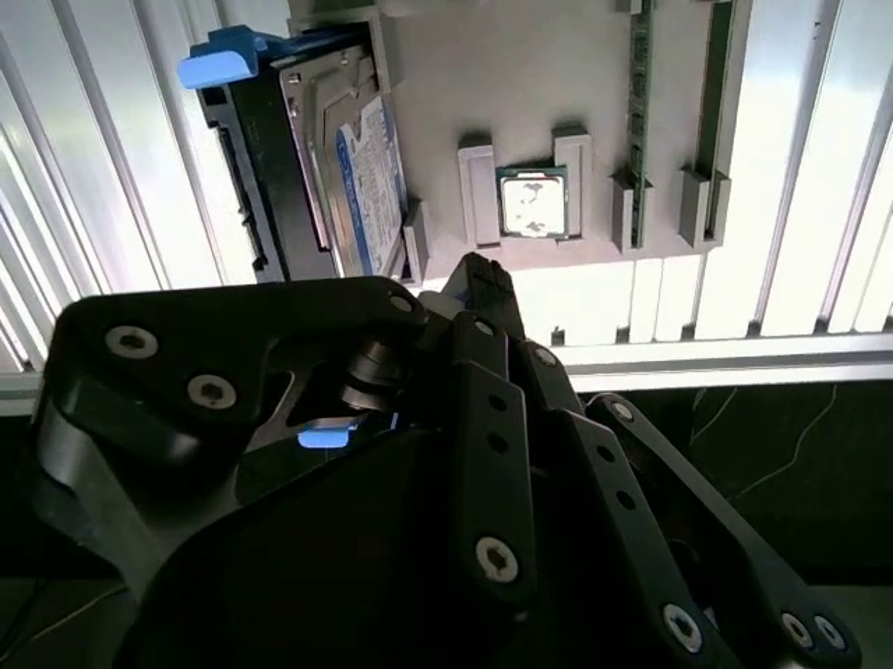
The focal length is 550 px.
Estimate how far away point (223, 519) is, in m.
0.064
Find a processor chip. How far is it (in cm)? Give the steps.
Position in the image: (532, 194)
Endpoints: (532, 170), (534, 237)
Size in the image = √((534 − 532)² + (237 − 170)²) = 67 px
Actual size ≈ 3.5 cm
Distance from the camera = focal length × actual size ÷ size in the image = 550 × 3.5 ÷ 67 = 28.7 cm
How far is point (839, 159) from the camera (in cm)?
28.3
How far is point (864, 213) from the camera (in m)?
0.297
